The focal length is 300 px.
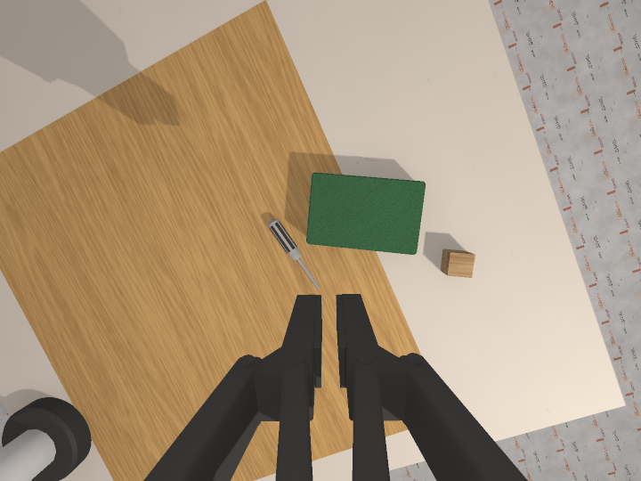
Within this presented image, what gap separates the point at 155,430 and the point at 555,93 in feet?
4.75

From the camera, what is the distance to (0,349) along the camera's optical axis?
33.3 centimetres

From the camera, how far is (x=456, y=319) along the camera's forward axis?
0.28 metres

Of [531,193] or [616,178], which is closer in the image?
[531,193]

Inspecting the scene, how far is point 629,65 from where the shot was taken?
1020 mm

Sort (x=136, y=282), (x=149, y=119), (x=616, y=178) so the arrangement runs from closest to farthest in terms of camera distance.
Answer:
(x=149, y=119), (x=136, y=282), (x=616, y=178)

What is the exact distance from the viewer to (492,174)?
26.3cm

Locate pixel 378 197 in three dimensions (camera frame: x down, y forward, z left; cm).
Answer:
(-3.6, 24.9, -4.9)

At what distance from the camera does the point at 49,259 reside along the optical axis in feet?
1.03

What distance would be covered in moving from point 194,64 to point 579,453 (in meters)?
1.81

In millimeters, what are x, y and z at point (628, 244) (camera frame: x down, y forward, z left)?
(15, 1087, -1133)

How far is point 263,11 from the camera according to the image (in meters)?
0.26

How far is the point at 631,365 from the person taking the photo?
113.6 centimetres

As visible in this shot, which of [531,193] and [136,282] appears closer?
[531,193]

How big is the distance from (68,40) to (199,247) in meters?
0.23

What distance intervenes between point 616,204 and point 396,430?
1.31m

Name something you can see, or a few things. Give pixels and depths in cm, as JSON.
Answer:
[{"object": "block", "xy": [458, 263], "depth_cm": 25.5}, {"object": "sponge", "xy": [365, 213], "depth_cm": 25.2}, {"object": "screwdriver", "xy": [288, 246], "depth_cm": 27.6}]

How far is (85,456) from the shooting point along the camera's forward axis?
1.096ft
